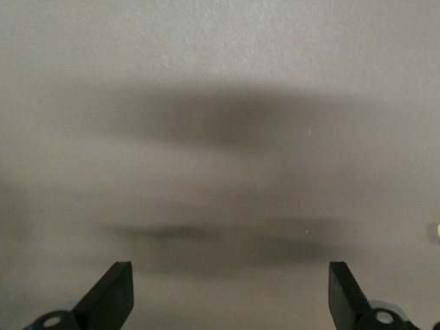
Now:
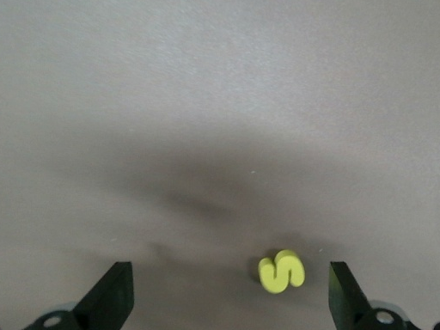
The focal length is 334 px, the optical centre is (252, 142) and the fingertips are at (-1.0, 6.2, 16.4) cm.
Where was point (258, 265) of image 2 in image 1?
[437, 229]
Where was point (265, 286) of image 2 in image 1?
out of view
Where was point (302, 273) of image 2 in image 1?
out of view
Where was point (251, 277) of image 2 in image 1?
[431, 240]
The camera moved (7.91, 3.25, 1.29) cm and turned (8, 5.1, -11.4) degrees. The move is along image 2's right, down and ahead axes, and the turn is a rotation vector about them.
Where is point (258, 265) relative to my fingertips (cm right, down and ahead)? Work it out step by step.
In image 1: (437, 229)
Lens distortion: small
Without the rotation = (437, 229) rotated by (-8, -5.1, 11.4) degrees = (383, 309)
Disparity in x = 383 − 258 = 125 px
Pixels from centre = 383 − 252 = 131 px
Depth = (focal length × move right − pixels from centre × move ahead) / disparity = (334 × 7.91 − 131 × 1.29) / 125 = (2641.94 − 168.99) / 125 = 2472.95 / 125 = 19.8 cm
Right of the camera = (x − centre x) × depth / focal length = (258 − 252) × 19.8 / 334 = 0.4 cm
Down from the camera = (y − centre y) × depth / focal length = (265 − 142) × 19.8 / 334 = 7.3 cm
From the fingertips = (right, down, depth) − fingertips = (0.4, 7.3, 19.8) − (-1.0, 6.2, 16.4) = (1.4, 1.1, 3.4) cm
Between the fingers? no
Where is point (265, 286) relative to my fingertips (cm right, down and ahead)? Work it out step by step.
In image 1: out of view, so can't triangulate
Depth ≈ 18.9 cm
Right of the camera = (x − centre x) × depth / focal length = (265 − 252) × 18.9 / 334 = 0.7 cm
Down from the camera = (y − centre y) × depth / focal length = (286 − 142) × 18.9 / 334 = 8.1 cm
From the fingertips = (right, down, depth) − fingertips = (0.7, 8.1, 18.9) − (-1.0, 6.2, 16.4) = (1.7, 1.9, 2.5) cm
Between the fingers? no
